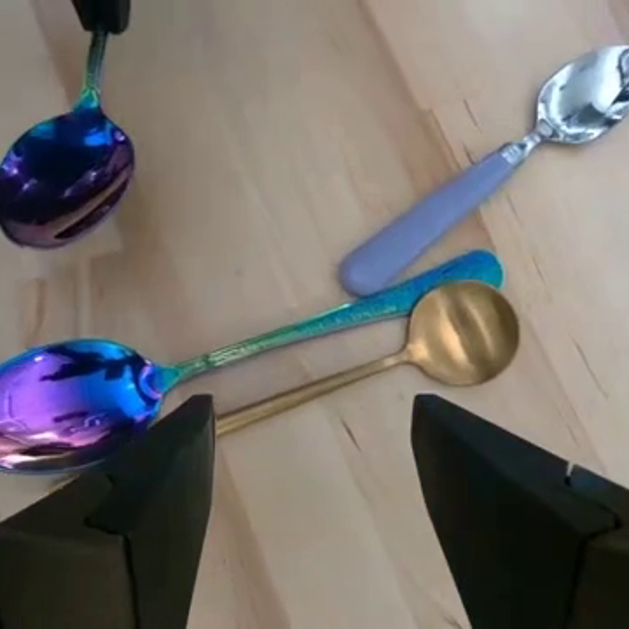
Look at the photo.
Treated as a south-up map, would the pale lilac handle located at (x=434, y=222) lie to the north of the teal handle located at (x=172, y=378)?
a: no
b: yes
Answer: a
If a sheet slid horizontally across the camera's lens and covered the pale lilac handle located at (x=434, y=222) before the teal handle located at (x=172, y=378), which side did it come in from, right or left?
a: left
b: right
Answer: b
Could the gripper sweep through the whole right half of the photo and hit the pale lilac handle located at (x=434, y=222)?
a: yes
b: no
Answer: a
Loading items starting from the right side of the image, is the slim gold spoon located at (x=414, y=355) loaded after or before the teal handle located at (x=172, y=378)?
a: after
b: before
Answer: b
If the slim gold spoon located at (x=414, y=355) were shoved to the right across the picture, would it head toward the middle or the edge?
a: the middle
b: the edge
Answer: b
If the photo is trimmed a little at a time from the top, which of the pale lilac handle located at (x=434, y=222) or the slim gold spoon located at (x=414, y=355) gets cut off first?
a: the slim gold spoon
b: the pale lilac handle
Answer: b
